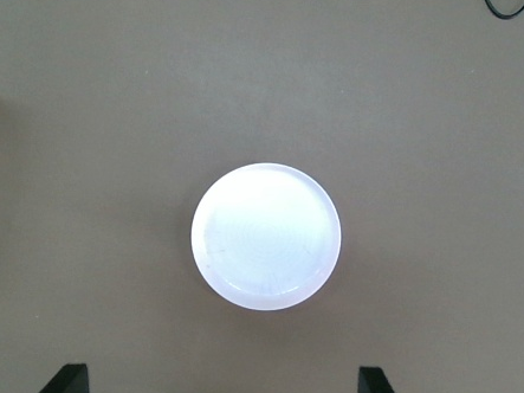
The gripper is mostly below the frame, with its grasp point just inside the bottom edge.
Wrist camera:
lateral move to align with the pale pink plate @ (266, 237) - 2.5 centimetres to the right
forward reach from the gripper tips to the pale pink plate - 41.3 centimetres
